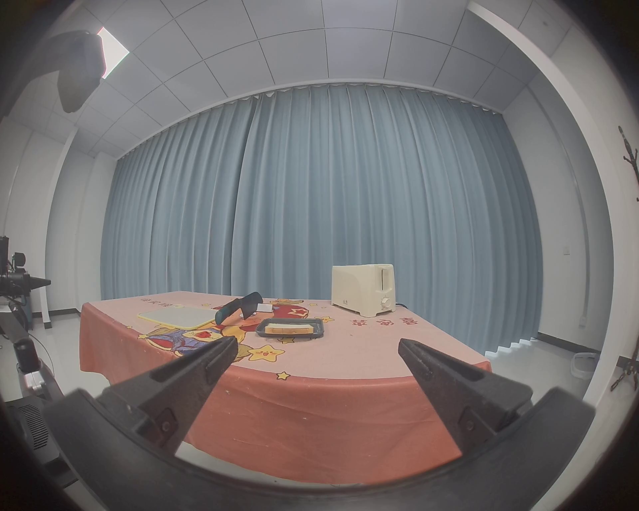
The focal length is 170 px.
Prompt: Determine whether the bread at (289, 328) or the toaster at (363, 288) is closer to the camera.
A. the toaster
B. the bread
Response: B. the bread

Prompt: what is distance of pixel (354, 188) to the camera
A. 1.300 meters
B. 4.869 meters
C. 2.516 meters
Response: A. 1.300 meters

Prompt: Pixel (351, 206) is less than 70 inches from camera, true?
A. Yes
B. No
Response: A. Yes

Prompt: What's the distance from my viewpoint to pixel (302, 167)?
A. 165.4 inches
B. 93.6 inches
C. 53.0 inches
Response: C. 53.0 inches

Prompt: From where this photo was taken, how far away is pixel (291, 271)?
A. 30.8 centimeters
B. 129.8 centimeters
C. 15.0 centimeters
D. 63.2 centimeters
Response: B. 129.8 centimeters

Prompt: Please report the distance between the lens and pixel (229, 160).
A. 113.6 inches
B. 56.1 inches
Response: B. 56.1 inches

